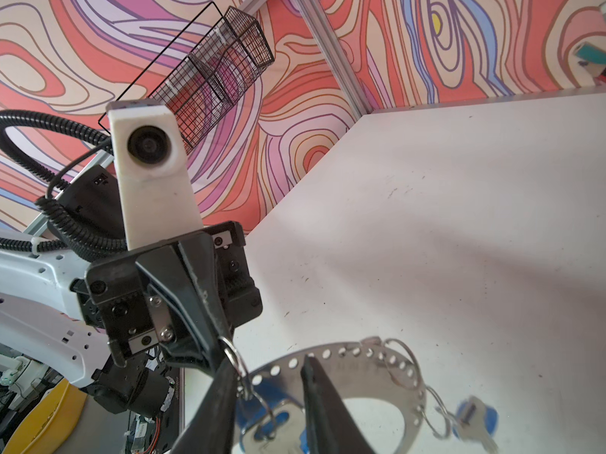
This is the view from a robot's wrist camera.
| range to the surface at (246, 200) | 0.72 meters |
| the surface at (9, 207) camera range | 0.48 meters |
| range to the surface at (282, 153) | 0.73 meters |
| the surface at (141, 181) depth (from camera) | 0.13 meters |
| sensor-to-surface at (154, 339) distance | 0.15 meters |
